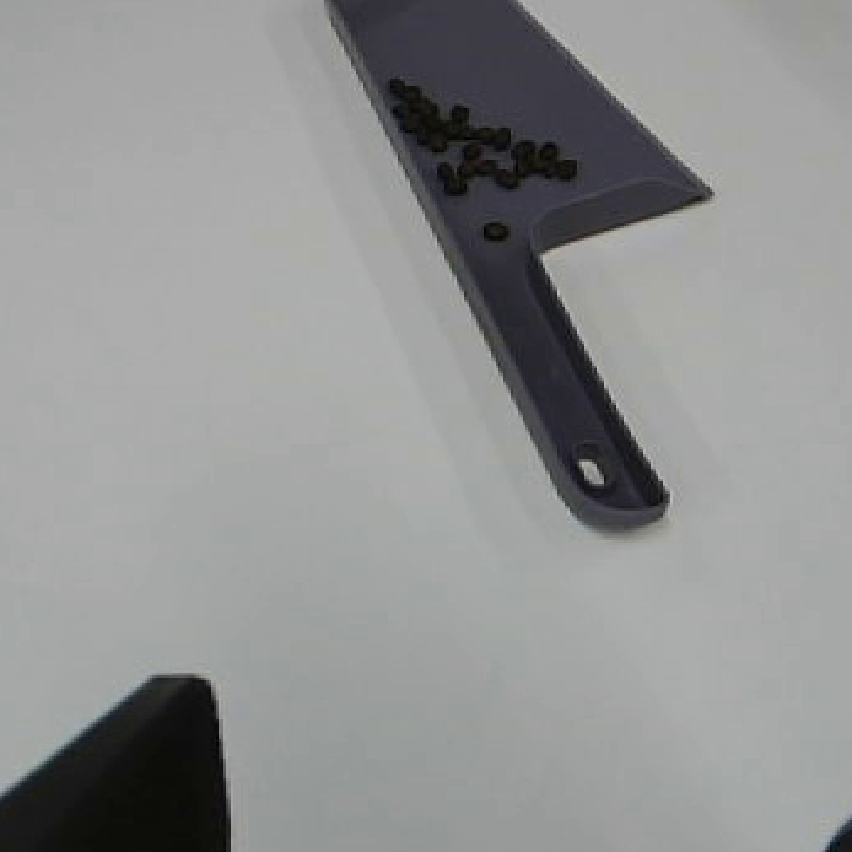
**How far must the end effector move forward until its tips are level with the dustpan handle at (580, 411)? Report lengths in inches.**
11.0 in

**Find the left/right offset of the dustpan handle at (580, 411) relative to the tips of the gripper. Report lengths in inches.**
right 0.4 in

